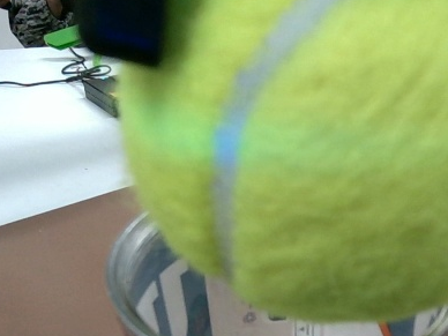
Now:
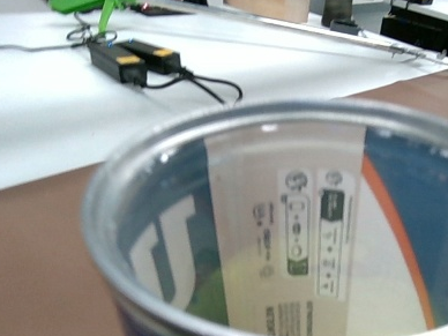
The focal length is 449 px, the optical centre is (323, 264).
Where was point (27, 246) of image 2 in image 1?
[20, 285]
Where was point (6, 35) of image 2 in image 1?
[2, 71]
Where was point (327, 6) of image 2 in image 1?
hidden
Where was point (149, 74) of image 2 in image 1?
hidden
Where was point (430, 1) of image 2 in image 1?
hidden
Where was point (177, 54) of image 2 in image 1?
hidden
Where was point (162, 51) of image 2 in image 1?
hidden
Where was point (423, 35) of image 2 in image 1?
hidden
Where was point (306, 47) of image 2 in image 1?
hidden
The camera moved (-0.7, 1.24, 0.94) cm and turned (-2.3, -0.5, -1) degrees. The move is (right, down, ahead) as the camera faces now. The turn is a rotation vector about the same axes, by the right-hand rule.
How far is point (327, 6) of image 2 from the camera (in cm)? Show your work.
Same point in image 1: hidden, so can't triangulate
Depth by eye ≈ 117.5 cm
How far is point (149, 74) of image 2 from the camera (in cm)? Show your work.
Same point in image 1: hidden, so can't triangulate
Depth by eye ≈ 71.9 cm
